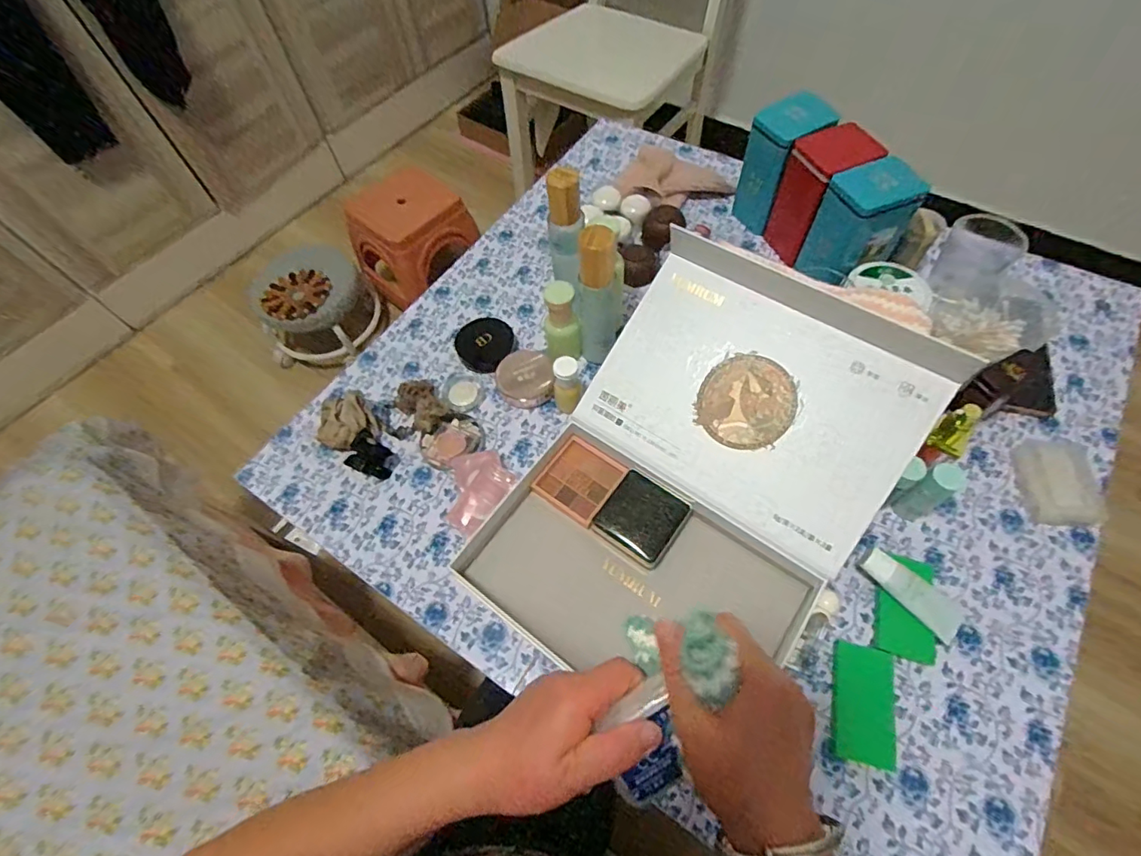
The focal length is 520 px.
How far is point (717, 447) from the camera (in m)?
0.405
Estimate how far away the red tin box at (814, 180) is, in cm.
63.7
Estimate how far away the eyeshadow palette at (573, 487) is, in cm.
53.3
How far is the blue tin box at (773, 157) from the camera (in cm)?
67.2
